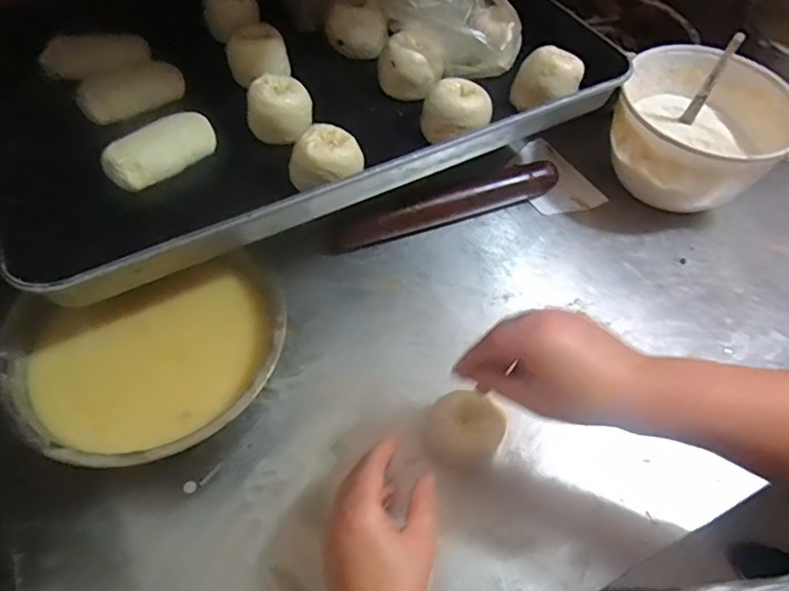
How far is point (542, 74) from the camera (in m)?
0.546
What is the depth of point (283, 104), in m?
0.500
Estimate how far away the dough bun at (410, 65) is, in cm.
57.0
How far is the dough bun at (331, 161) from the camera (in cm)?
48.9
